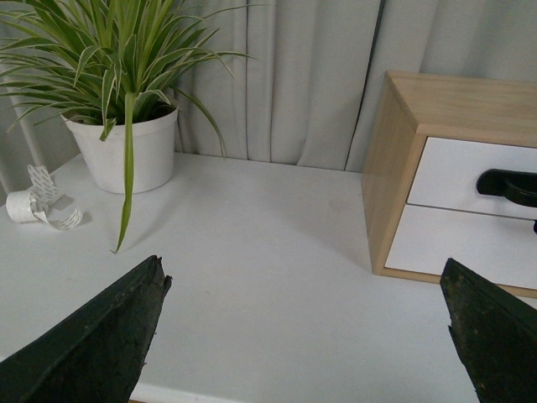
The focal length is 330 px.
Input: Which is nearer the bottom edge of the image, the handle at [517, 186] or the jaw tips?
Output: the jaw tips
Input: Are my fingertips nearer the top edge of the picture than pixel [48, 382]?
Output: yes
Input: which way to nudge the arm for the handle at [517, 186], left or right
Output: right
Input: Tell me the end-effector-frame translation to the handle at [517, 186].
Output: 9.9 in right, 3.3 in down and 8.7 in forward
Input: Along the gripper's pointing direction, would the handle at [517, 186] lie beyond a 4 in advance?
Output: yes
